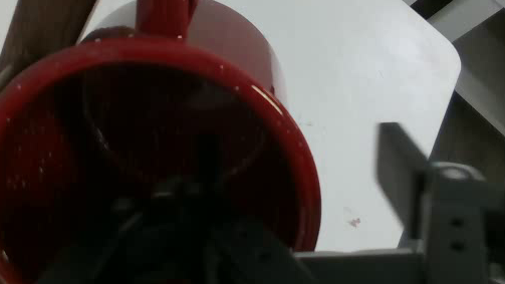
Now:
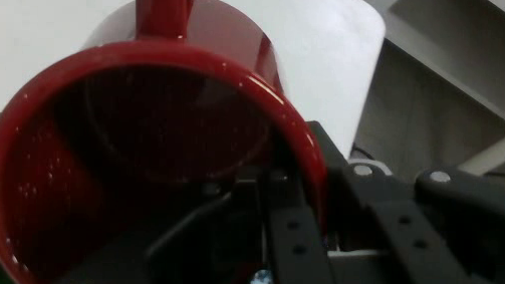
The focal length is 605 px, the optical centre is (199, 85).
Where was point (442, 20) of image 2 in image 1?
[495, 67]
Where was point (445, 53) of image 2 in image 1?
[494, 101]
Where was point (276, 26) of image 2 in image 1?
[352, 47]
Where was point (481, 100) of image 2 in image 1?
out of view
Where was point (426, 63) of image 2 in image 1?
[474, 108]
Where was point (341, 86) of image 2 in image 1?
[412, 118]
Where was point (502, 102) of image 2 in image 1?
out of view
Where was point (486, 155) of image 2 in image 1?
out of view
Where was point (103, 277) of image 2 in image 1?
on the gripper
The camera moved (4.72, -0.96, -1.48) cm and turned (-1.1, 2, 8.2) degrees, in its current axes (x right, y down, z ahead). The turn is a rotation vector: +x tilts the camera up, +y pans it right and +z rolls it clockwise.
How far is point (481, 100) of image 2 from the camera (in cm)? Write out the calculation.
Match in image 1: out of view, so can't triangulate
Depth: about 151.0 cm
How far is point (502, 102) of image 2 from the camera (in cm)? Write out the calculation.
Match in image 1: out of view, so can't triangulate
Depth: about 152.9 cm
